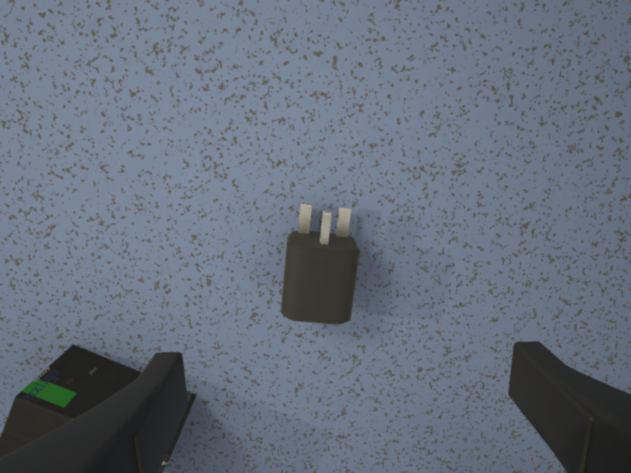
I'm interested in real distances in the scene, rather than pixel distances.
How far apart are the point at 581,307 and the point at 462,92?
0.511ft

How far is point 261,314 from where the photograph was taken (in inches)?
9.83

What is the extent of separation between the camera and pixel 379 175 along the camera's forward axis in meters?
0.229

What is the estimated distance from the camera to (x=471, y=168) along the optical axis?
0.752 feet

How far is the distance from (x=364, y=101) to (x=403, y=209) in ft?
0.215

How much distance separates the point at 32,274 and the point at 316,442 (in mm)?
211

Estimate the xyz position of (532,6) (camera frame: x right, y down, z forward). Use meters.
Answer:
(0.113, -0.120, 0.208)

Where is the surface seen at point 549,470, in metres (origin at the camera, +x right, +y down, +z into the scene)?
(0.167, 0.167, 0.285)

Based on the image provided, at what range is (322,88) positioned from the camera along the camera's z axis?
8.53 inches

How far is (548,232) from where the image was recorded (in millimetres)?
240

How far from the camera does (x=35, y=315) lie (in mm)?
247

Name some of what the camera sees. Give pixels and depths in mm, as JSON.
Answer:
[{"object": "plug", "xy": [320, 271], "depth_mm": 205}]

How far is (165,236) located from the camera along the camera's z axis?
0.774ft

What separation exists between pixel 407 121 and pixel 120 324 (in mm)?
212

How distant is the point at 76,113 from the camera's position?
217 millimetres

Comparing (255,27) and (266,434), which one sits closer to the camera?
(255,27)

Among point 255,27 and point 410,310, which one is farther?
point 410,310

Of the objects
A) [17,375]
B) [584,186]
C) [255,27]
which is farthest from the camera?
[17,375]
